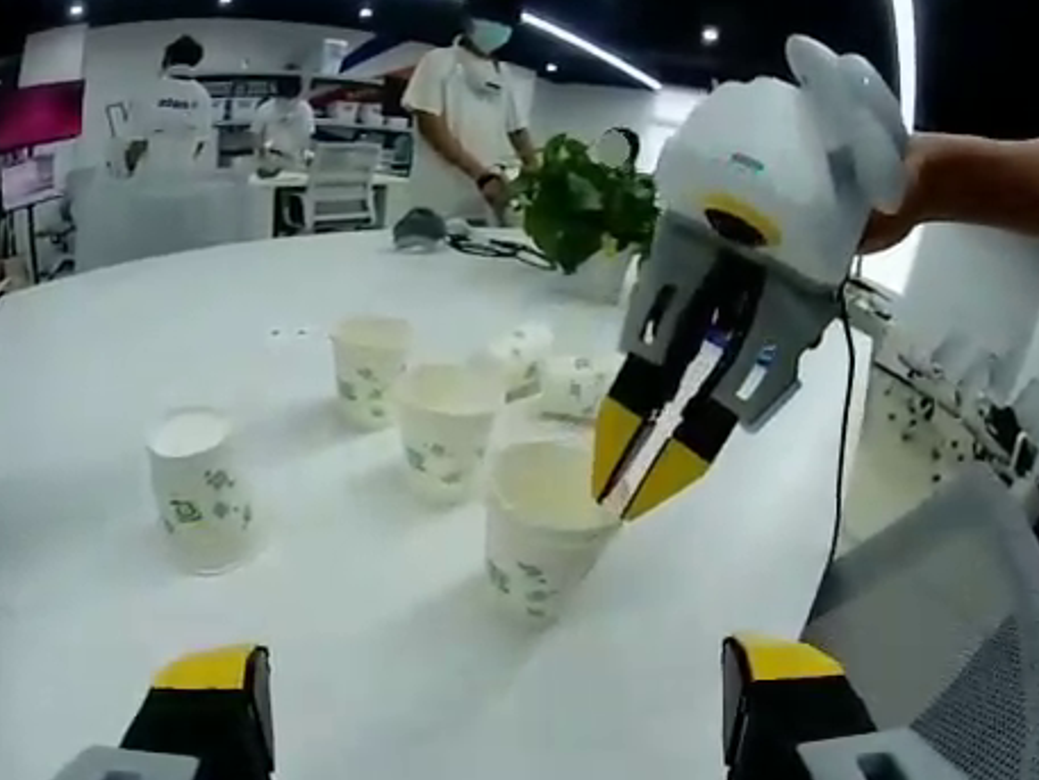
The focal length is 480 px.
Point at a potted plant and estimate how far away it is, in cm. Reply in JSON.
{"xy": [589, 210], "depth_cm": 74.7}
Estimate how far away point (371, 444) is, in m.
0.400
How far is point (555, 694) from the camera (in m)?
0.234
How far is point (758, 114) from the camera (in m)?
0.104
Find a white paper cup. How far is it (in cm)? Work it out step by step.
Location: (551, 528)
Edges: (488, 527), (613, 533)
Size in pixels = sqrt((613 - 488)**2 + (533 - 527)**2) = 125 px
Physical size ~ 6.2 cm
Depth = focal length * physical size / size in pixels = 480 * 6.2 / 125 = 23.8 cm
